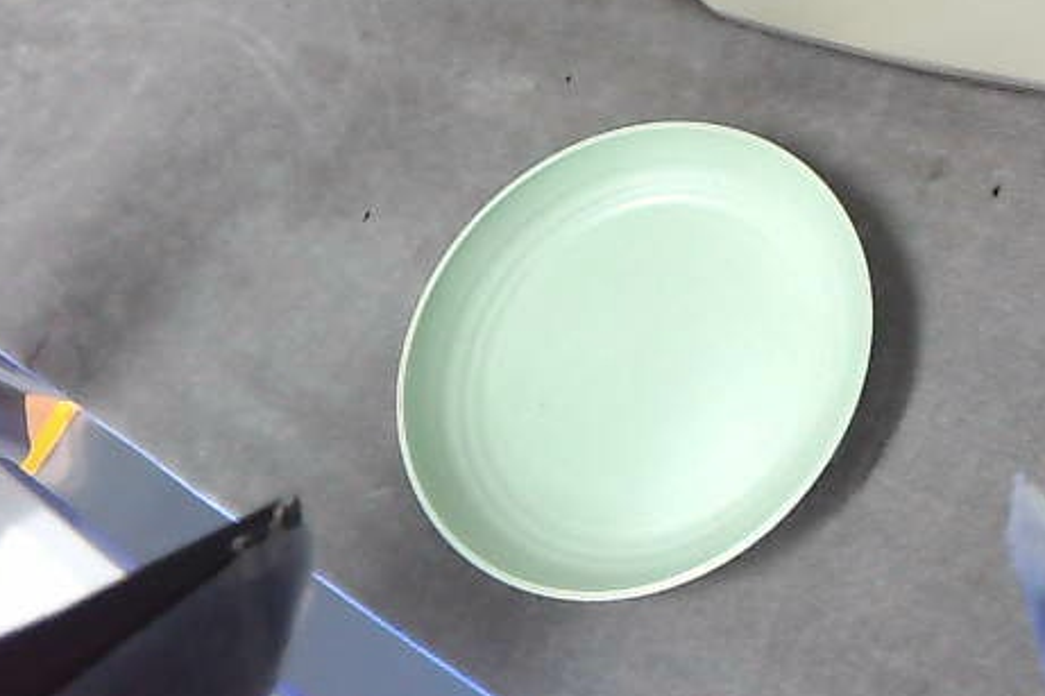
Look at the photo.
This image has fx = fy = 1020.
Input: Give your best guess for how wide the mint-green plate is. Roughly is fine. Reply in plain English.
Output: roughly 196 mm
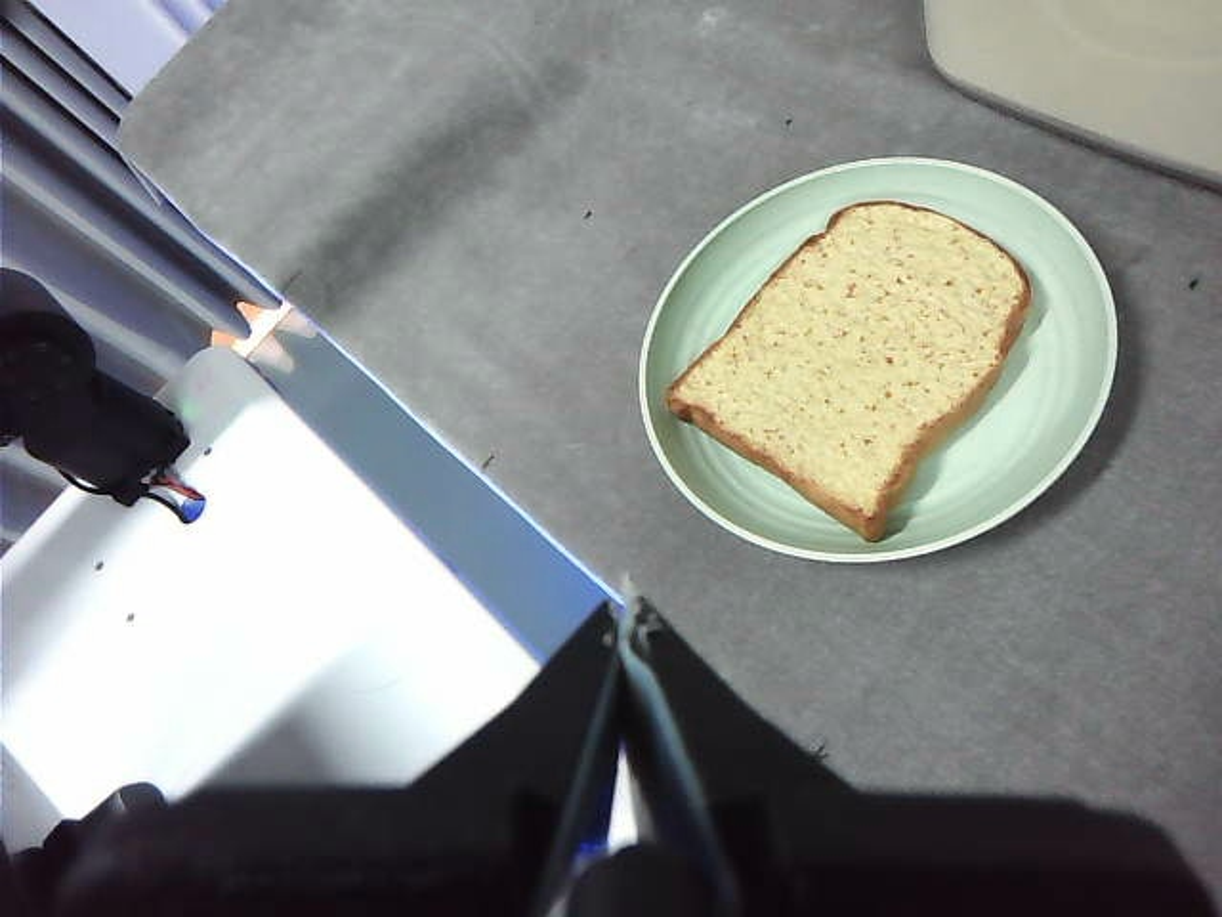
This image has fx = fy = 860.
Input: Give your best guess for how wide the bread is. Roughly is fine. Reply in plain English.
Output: roughly 110 mm
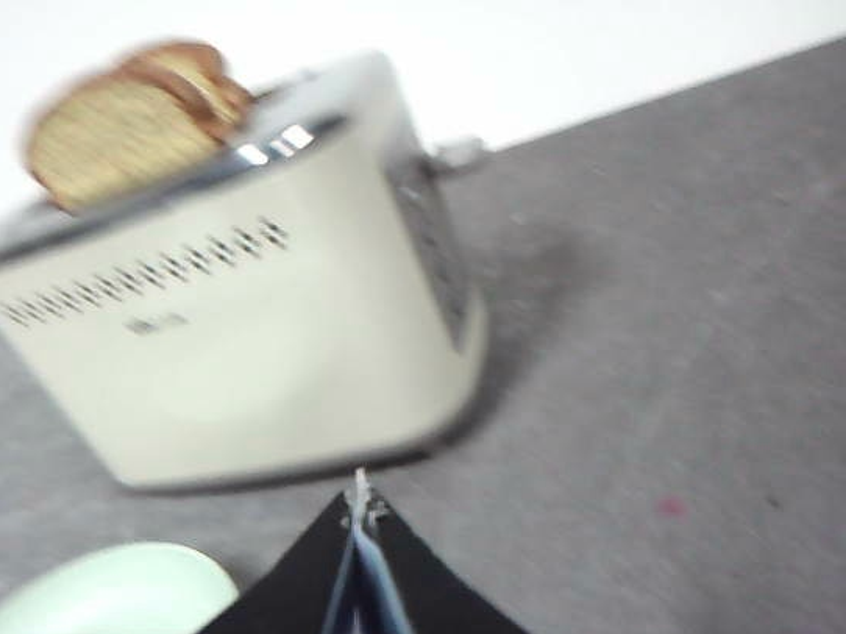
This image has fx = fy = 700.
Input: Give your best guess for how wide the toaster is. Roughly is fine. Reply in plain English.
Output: roughly 170 mm
